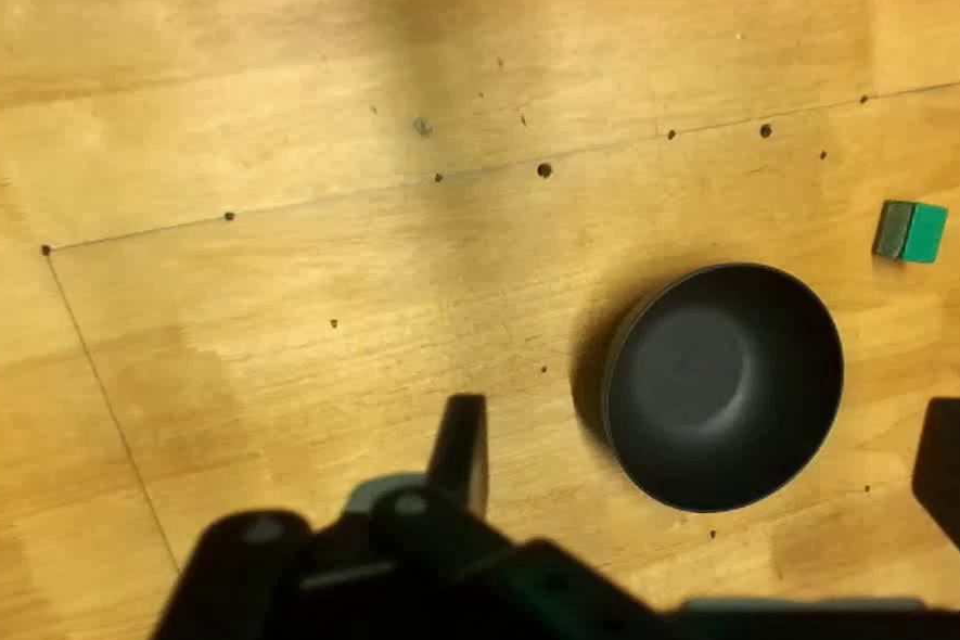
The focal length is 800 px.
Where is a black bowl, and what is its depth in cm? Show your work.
Location: (726, 355)
Edge pixels: (610, 443), (836, 330)
Size in pixels = sqrt((836 - 610)^2 + (443 - 330)^2) = 253 px
Real size: about 16.6 cm
Depth = focal length * real size / size in pixels = 800 * 16.6 / 253 = 52.5 cm
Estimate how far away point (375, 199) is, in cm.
48.9
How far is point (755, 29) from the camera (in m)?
0.52
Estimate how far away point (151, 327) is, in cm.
47.4
